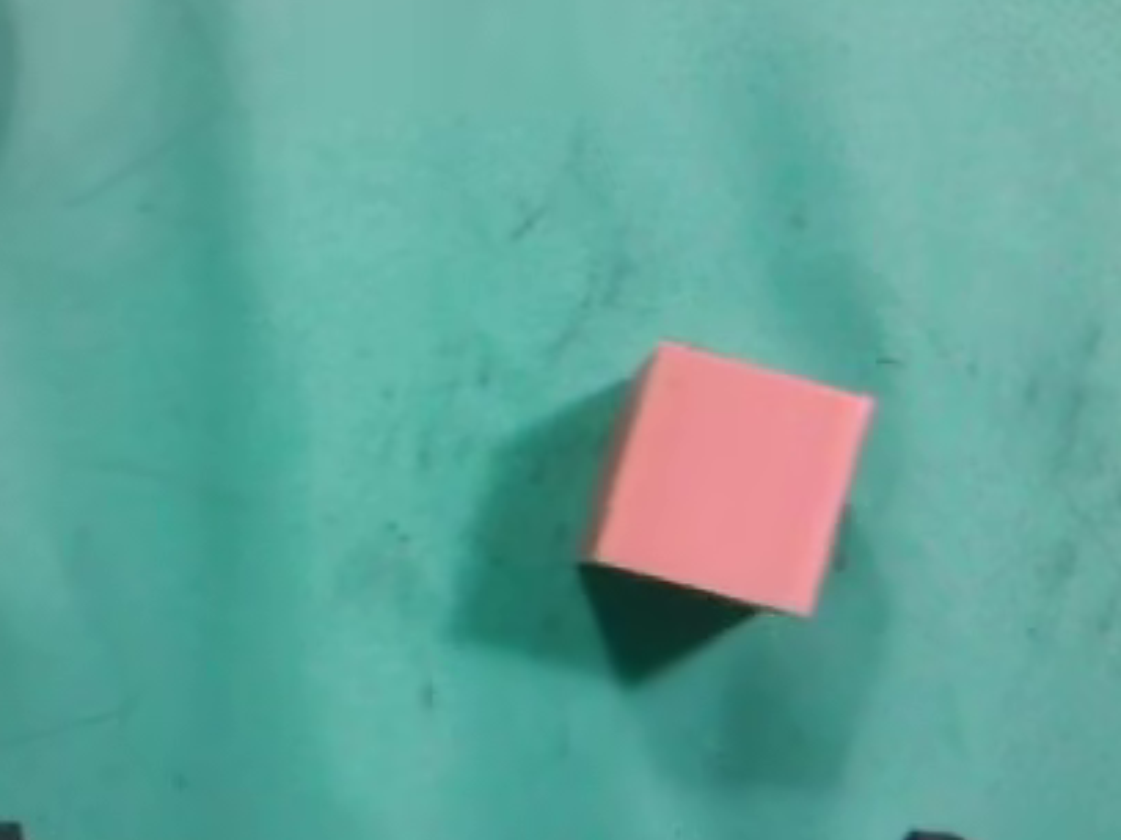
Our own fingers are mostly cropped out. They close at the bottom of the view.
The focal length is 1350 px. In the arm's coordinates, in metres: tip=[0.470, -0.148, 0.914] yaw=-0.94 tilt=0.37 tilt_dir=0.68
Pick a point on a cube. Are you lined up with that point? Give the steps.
Cube: pixel (731, 464)
Going straight down, the gripper lands at: (457, 678)
Offset right in the picture: about 0.036 m
Offset up in the picture: about 0.032 m
Picture right, in the arm's axes = (cos(yaw), sin(yaw)) = (cos(-0.94), sin(-0.94)) = (0.590, -0.808)
Picture up, in the arm's axes = (-sin(yaw), cos(yaw)) = (0.808, 0.590)
Move = offset right * picture right + offset up * picture up = 0.036 * (0.590, -0.808) + 0.032 * (0.808, 0.590) = (0.047, -0.010) m
Target = tip + move = (0.470, -0.148) + (0.047, -0.010) = (0.517, -0.158) m
Distance to move = sqrt(0.047^2 + (-0.010)^2) = 0.048 m
Lined up (within 0.02 m)? 0.048 >= 0.02, so no
